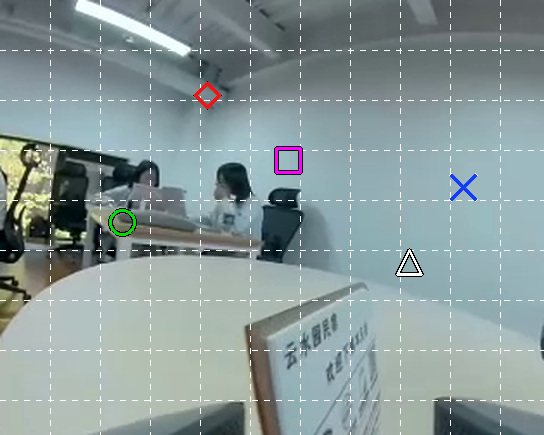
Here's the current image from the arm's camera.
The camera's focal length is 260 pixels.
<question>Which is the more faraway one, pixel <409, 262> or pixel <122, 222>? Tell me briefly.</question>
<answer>The more distant is pixel <409, 262>.</answer>
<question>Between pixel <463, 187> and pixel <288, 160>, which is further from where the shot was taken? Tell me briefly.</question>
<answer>Pixel <288, 160>, it's more distant.</answer>
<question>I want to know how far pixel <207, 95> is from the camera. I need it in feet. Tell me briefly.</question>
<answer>Roughly 11.5 ft from the viewpoint.</answer>
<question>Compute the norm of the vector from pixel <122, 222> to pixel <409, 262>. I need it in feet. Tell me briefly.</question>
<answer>That's roughly 5.3 ft.</answer>
